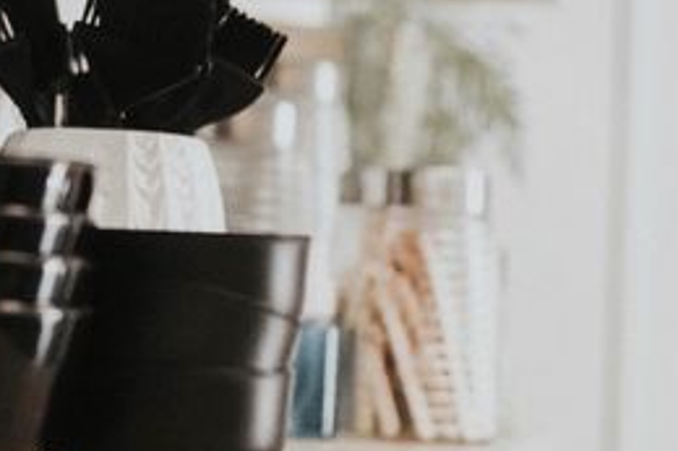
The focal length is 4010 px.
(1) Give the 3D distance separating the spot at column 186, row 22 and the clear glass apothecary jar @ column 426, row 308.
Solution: The distance is about 1.7 feet.
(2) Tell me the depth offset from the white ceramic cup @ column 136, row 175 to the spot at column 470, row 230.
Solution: The spot at column 470, row 230 sits 1.7 feet further back.
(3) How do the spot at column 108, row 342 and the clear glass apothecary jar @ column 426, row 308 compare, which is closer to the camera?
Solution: It looks like the spot at column 108, row 342 is nearer.
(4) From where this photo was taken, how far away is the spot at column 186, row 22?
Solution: Looks like 6.0 feet.
